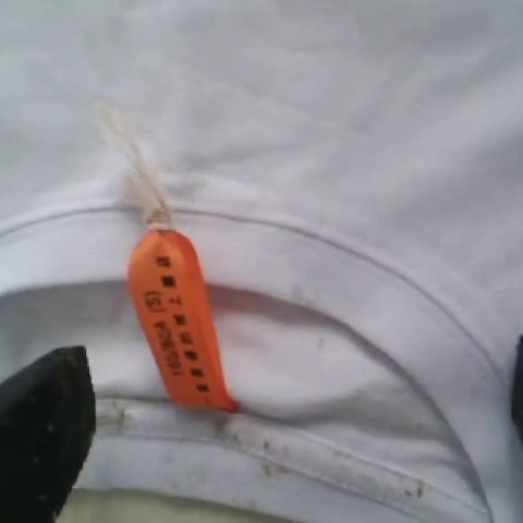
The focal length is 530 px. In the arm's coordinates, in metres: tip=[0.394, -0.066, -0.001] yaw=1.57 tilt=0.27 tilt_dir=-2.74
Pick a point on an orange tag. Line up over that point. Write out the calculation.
Orange tag: at (167, 282)
Spot straight below the gripper: (307, 357)
Gap right in the picture ~ -0.031 m
Gap up in the picture ~ 0.021 m
Picture right, in the arm's axes = (cos(yaw), sin(yaw)) = (cos(1.57), sin(1.57)) = (0.001, 1.000)
Picture up, in the arm's axes = (-sin(yaw), cos(yaw)) = (-1.000, 0.001)
Move = gap right * picture right + gap up * picture up = -0.031 * (0.001, 1.000) + 0.021 * (-1.000, 0.001) = (-0.021, -0.031) m
Target = tip + move = (0.394, -0.066) + (-0.021, -0.031) = (0.373, -0.097) m
Length of the move = sqrt((-0.021)**2 + (-0.031)**2) = 0.037 m
Lined up before the move (within 0.02 m)? 0.037 >= 0.02, so no
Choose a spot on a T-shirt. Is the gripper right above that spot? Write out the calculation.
T-shirt: at (406, 182)
Spot straight below the gripper: (307, 357)
Gap right in the picture ~ 0.024 m
Gap up in the picture ~ 0.044 m
Picture right, in the arm's axes = (cos(yaw), sin(yaw)) = (cos(1.57), sin(1.57)) = (0.001, 1.000)
Picture up, in the arm's axes = (-sin(yaw), cos(yaw)) = (-1.000, 0.001)
Move = gap right * picture right + gap up * picture up = 0.024 * (0.001, 1.000) + 0.044 * (-1.000, 0.001) = (-0.044, 0.024) m
Target = tip + move = (0.394, -0.066) + (-0.044, 0.024) = (0.350, -0.042) m
Length of the move = sqrt((-0.044)**2 + 0.024**2) = 0.050 m
Lined up (within 0.02 m)? 0.050 >= 0.02, so no
